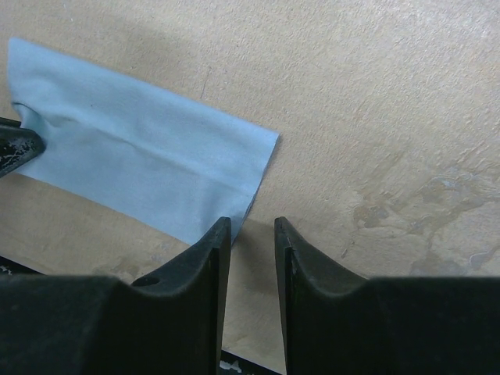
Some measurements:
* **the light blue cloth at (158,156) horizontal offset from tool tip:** Left: 47 mm
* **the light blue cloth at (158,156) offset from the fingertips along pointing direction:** 29 mm
